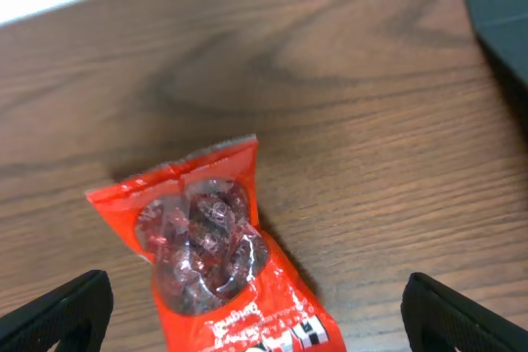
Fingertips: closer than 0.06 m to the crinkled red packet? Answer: no
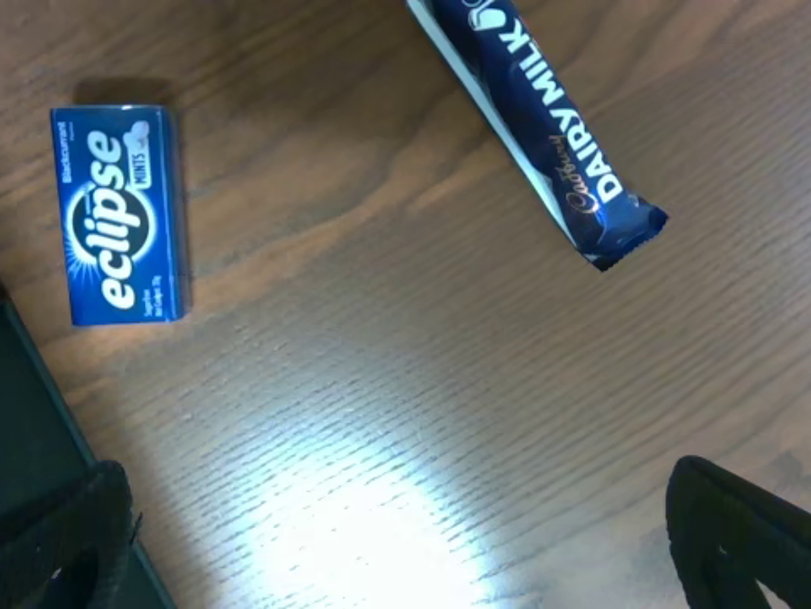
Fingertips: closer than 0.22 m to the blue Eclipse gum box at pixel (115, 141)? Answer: yes
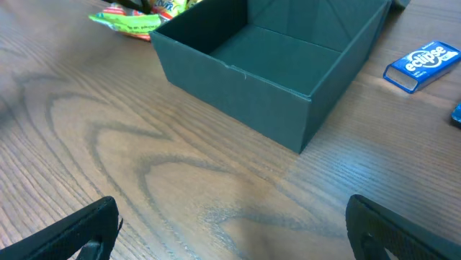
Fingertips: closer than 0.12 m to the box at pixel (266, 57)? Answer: no
